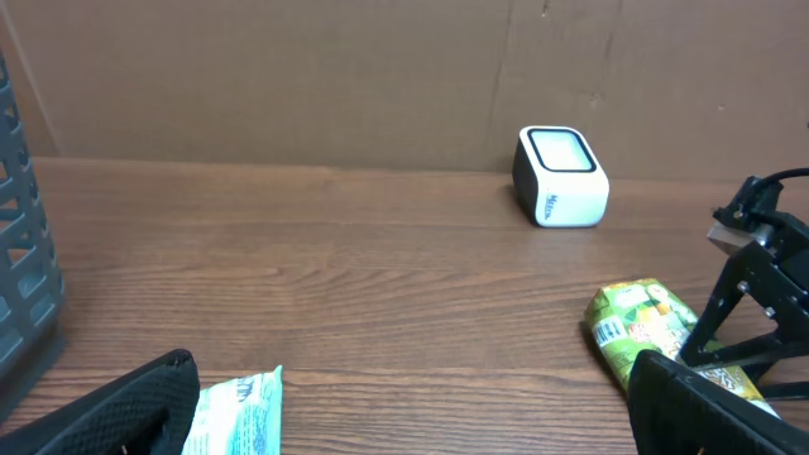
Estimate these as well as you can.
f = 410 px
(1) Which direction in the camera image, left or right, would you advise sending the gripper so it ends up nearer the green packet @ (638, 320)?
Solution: right
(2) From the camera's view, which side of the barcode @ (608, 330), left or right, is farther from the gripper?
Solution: right
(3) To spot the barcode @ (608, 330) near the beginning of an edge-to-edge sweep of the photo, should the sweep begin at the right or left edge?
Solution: right
